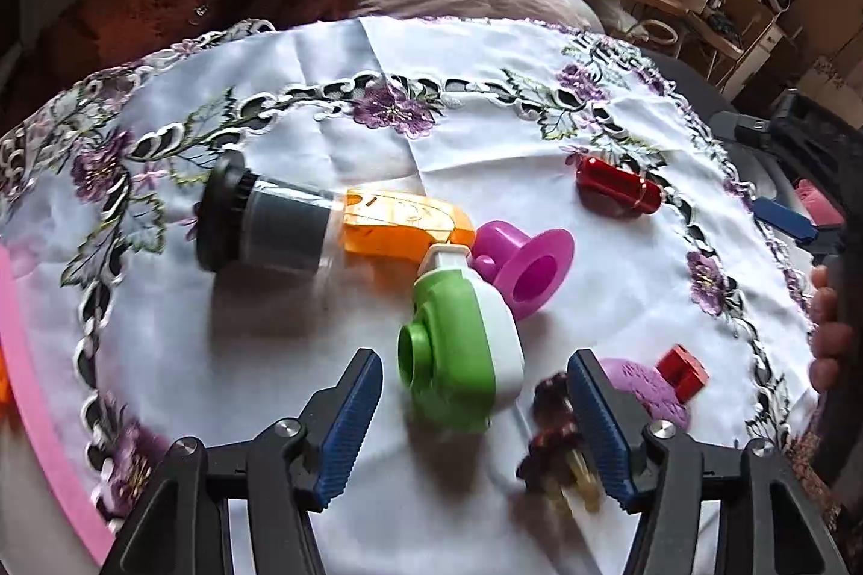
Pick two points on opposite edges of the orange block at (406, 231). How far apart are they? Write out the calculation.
Actual size ≈ 3.5 cm
Endpoints: (403, 260), (412, 195)
Size in pixels = √((412 - 403)² + (260 - 195)²) = 66 px
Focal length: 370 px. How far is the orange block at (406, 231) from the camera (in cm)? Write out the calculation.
Depth = focal length × actual size / size in pixels = 370 × 3.5 / 66 = 19.6 cm
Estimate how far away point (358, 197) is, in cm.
18.4
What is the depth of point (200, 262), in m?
0.14
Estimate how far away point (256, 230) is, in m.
0.14
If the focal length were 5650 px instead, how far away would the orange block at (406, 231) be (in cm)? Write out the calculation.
Depth = focal length × actual size / size in pixels = 5650 × 3.5 / 66 = 299.6 cm
